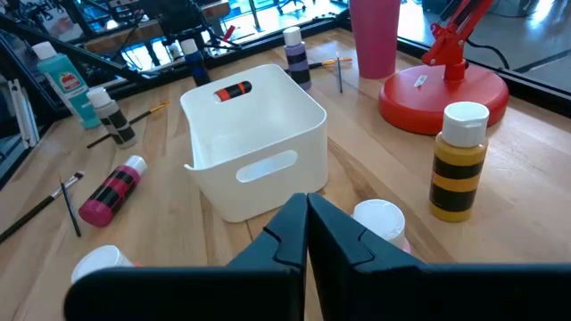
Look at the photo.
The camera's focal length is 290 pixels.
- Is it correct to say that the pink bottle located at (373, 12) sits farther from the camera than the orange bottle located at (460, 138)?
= yes
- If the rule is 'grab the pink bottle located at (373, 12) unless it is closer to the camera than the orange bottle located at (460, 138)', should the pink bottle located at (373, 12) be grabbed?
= yes
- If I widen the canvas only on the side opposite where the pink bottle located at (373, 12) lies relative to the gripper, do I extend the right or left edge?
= left
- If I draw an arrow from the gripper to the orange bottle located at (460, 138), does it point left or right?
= right
